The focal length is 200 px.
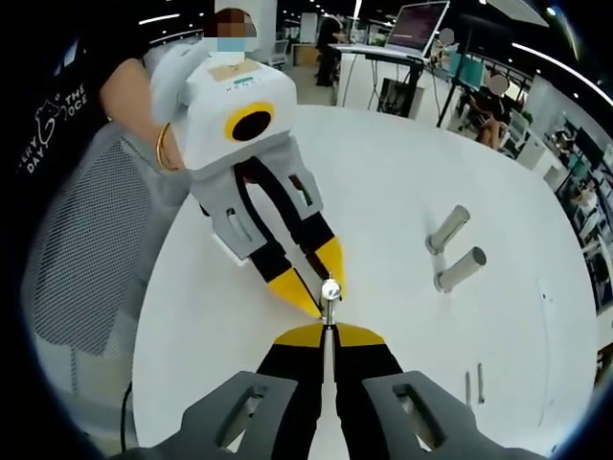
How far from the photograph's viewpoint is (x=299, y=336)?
0.296 feet

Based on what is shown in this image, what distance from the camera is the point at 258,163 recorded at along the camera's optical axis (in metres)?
0.127

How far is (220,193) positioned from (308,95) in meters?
3.062

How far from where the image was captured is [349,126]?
1.200 ft

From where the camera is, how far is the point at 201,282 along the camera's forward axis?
0.177 meters

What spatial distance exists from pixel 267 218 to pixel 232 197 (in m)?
0.107

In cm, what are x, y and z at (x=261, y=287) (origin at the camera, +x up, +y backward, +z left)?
(-5.0, -18.0, 5.4)

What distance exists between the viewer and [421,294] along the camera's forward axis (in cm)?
18.2

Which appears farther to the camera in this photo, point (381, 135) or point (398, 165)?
point (381, 135)

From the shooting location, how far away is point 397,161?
30.7 centimetres

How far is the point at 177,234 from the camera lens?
206 millimetres

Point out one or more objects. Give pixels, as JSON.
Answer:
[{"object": "black sleeve", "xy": [56, 108]}]

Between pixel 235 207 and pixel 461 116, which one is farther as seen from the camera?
pixel 461 116

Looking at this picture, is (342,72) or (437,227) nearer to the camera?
(437,227)

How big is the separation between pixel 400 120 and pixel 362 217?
0.356m

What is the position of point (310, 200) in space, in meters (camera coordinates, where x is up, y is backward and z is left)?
(0.024, -0.145, 0.006)

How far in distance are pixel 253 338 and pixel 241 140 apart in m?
0.153

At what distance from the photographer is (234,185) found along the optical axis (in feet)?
0.387
